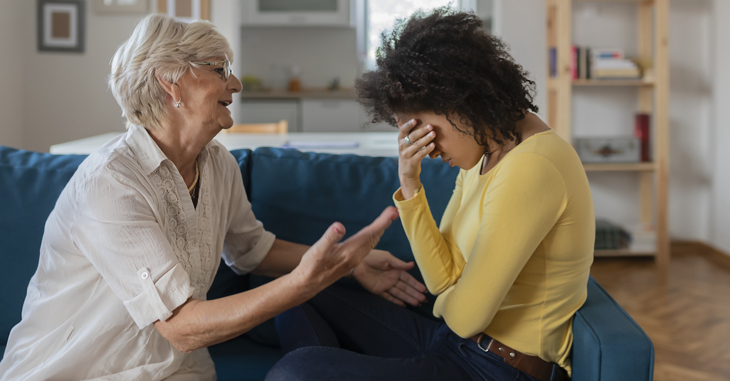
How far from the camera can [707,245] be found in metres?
4.12

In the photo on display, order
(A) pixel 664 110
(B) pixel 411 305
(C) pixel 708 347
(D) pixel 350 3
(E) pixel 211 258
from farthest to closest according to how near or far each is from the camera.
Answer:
1. (D) pixel 350 3
2. (A) pixel 664 110
3. (C) pixel 708 347
4. (B) pixel 411 305
5. (E) pixel 211 258

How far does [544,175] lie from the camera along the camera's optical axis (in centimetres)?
99

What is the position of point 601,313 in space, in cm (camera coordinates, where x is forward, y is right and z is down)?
(112, 49, 26)

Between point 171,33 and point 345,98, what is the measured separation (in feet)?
16.1

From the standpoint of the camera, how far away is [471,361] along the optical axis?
1.17m

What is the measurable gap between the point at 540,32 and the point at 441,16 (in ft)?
11.6

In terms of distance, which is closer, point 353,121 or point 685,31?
point 685,31

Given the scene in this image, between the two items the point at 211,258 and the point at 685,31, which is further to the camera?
the point at 685,31

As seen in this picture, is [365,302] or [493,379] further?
[365,302]

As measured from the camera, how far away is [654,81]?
12.3 feet

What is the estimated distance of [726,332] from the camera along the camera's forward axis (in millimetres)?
2705

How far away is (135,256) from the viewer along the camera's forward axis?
1.01m

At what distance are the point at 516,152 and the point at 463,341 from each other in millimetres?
441

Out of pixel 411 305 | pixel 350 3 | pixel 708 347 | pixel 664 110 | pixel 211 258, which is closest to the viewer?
pixel 211 258

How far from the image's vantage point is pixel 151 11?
181 inches

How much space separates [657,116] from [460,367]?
10.8 ft

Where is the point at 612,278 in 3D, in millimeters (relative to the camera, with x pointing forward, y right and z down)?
(3557, 1630, 580)

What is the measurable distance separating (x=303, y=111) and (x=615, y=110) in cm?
320

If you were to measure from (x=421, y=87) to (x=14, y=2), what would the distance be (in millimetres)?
4705

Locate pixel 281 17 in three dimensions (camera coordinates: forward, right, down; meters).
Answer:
(5.90, -0.91, -1.89)

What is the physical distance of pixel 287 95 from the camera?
5953 mm

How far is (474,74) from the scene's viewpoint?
1052 millimetres
